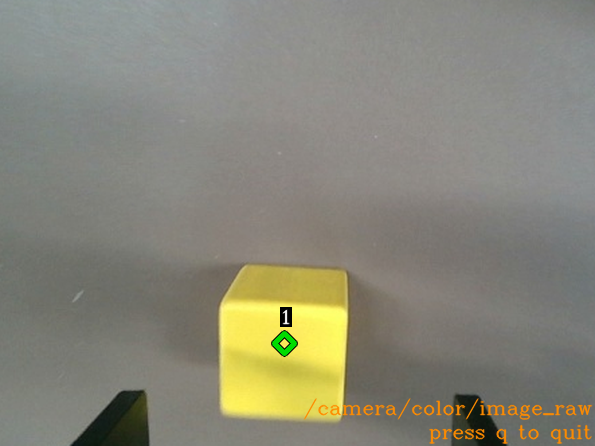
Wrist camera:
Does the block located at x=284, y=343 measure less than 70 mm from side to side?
yes
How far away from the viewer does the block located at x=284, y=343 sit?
approximately 199 mm
